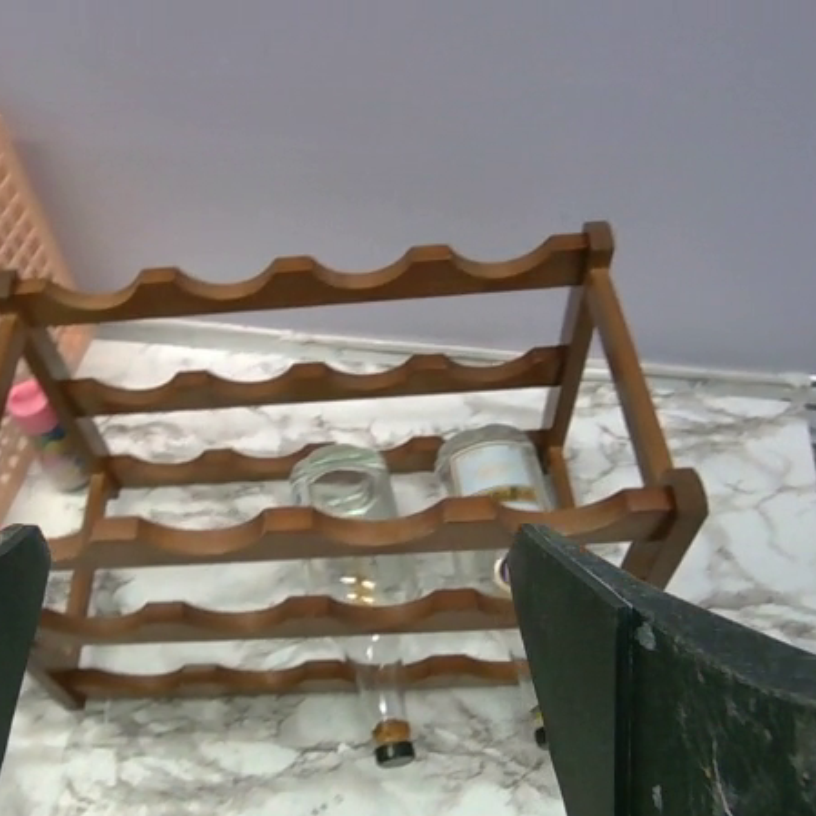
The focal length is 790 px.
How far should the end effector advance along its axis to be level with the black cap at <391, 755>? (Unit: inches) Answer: 4.0 in
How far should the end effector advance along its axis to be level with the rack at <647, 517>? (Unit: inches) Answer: 5.9 in
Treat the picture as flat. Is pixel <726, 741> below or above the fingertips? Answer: below
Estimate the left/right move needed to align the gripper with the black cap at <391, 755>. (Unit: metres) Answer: right 0.063 m
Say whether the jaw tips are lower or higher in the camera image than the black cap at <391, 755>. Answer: higher
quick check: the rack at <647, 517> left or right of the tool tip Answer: right
